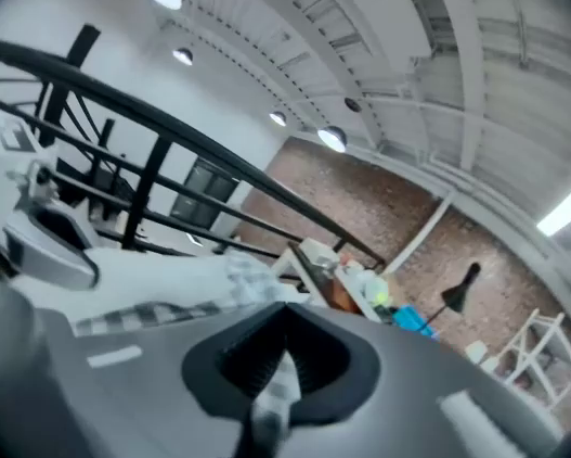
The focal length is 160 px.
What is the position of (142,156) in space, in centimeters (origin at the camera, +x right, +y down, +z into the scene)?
(-409.3, -202.8, 354.2)

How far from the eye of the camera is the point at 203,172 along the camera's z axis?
17.992ft

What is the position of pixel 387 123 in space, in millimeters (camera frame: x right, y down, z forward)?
(1914, -1972, 2435)

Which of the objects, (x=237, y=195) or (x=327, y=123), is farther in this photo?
(x=237, y=195)

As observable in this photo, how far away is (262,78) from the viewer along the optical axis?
12.514ft

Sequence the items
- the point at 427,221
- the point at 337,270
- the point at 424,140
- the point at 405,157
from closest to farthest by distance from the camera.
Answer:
1. the point at 337,270
2. the point at 424,140
3. the point at 427,221
4. the point at 405,157

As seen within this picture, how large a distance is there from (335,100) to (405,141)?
1711 millimetres

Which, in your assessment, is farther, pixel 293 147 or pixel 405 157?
pixel 293 147

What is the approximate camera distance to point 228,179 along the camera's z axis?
6.10m

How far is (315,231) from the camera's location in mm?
3651

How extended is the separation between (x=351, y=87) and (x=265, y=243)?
4.27 meters

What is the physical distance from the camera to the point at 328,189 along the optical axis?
377.8cm

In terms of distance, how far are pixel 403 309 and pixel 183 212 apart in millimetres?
6848

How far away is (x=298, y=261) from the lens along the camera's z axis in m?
0.86

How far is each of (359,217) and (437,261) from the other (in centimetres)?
156.3

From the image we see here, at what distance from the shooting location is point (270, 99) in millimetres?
4600

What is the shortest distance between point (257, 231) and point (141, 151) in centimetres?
431.5

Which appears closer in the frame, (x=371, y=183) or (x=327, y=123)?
(x=371, y=183)

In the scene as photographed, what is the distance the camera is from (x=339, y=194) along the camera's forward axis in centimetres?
351.7

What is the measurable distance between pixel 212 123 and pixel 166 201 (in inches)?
120.07

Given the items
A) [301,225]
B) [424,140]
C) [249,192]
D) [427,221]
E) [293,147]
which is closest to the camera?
[424,140]

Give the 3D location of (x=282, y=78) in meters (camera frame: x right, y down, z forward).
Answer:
(-0.082, -3.597, 3.069)

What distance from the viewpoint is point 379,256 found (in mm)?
2128
